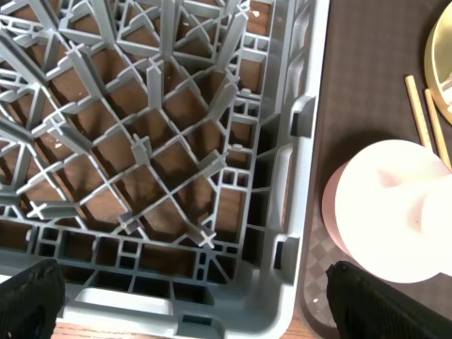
Measured along the approach axis, the fingertips are short of the wooden chopstick seen at (440, 141) by 0.223 m.
To line up with the wooden chopstick seen at (440, 141), the gripper must shift right.
